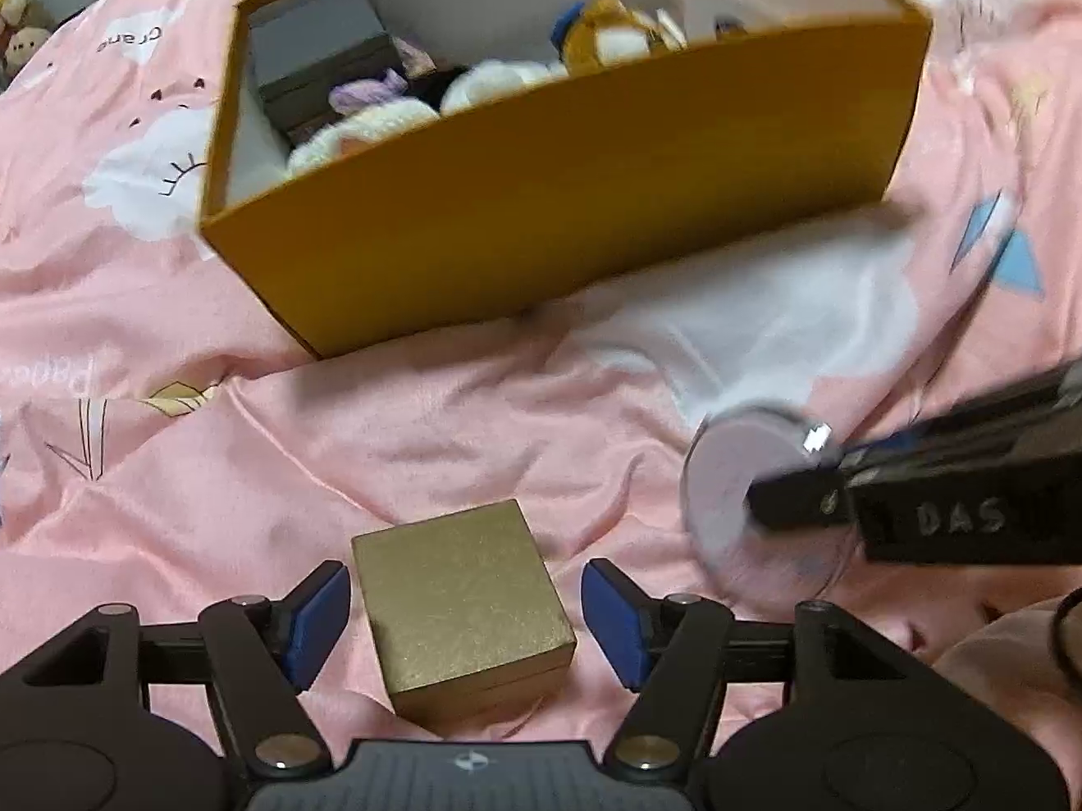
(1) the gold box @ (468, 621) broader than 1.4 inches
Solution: Yes
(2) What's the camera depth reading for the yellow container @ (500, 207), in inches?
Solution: It's about 8.5 inches away.
